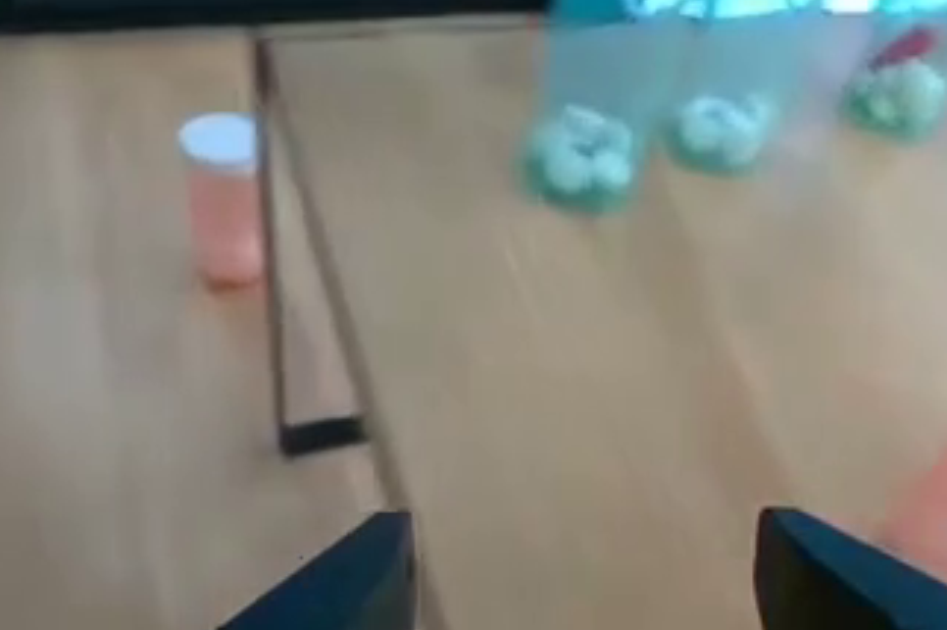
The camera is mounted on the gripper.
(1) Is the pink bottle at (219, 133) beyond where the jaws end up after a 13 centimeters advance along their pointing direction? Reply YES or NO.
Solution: YES
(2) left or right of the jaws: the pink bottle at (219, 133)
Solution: Left
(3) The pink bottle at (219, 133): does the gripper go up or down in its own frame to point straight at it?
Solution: Up
